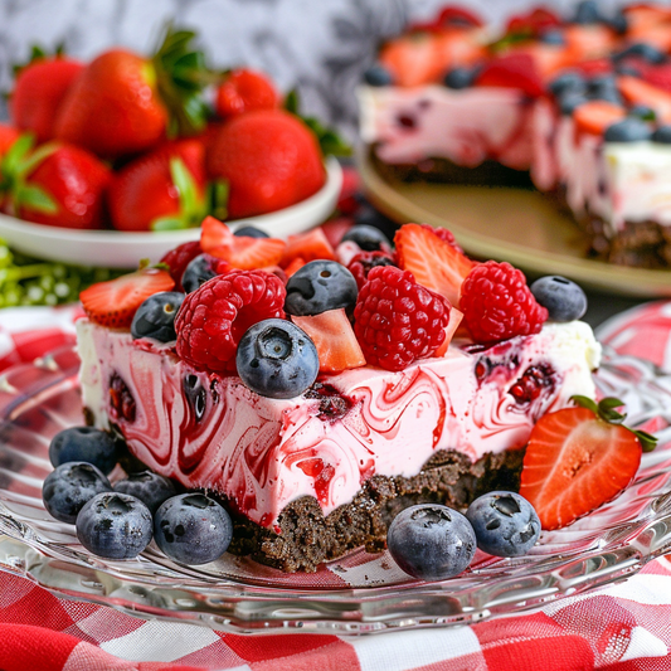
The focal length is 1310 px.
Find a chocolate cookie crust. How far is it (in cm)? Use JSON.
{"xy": [370, 510], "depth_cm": 26.2}
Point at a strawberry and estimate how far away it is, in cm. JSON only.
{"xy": [134, 100], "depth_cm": 38.4}
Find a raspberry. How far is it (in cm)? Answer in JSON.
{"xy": [225, 316], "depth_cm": 24.2}
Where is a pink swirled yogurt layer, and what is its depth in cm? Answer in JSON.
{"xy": [326, 414], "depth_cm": 25.0}
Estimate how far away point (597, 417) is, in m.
0.268
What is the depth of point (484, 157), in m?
0.512
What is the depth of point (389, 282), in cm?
24.9
